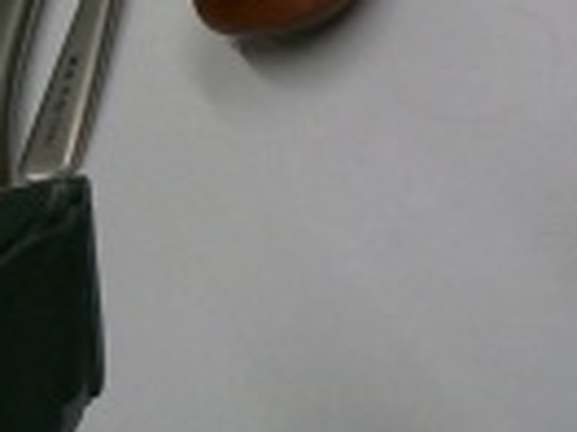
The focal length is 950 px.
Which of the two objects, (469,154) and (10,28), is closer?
(469,154)

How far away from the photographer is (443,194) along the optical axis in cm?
19.0

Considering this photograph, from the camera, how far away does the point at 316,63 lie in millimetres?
224

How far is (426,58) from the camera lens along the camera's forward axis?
21.5 centimetres

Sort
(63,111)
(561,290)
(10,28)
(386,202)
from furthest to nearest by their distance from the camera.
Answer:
(10,28)
(63,111)
(386,202)
(561,290)

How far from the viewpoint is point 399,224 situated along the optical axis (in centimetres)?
18.8

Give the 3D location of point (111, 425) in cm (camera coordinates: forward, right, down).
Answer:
(17.9, -3.0, 3.7)

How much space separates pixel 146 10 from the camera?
10.05 inches

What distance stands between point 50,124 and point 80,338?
0.152 metres

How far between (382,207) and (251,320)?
3.4 centimetres

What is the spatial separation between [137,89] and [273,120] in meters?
0.039

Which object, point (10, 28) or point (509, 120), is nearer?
point (509, 120)

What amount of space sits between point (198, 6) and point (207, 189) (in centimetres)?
4.9

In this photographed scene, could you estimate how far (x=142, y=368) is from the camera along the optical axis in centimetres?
18.5

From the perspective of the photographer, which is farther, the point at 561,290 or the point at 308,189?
the point at 308,189

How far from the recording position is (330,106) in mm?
214

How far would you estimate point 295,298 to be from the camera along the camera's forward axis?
18.4 centimetres

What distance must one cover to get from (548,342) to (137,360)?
76mm

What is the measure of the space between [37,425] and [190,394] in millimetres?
98

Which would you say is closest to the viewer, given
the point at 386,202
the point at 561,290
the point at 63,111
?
the point at 561,290

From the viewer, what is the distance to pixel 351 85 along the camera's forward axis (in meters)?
0.217

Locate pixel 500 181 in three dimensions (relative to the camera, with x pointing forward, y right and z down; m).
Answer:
(0.188, 0.043, -0.007)

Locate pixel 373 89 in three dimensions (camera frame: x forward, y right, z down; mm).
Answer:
(214, 20, -29)
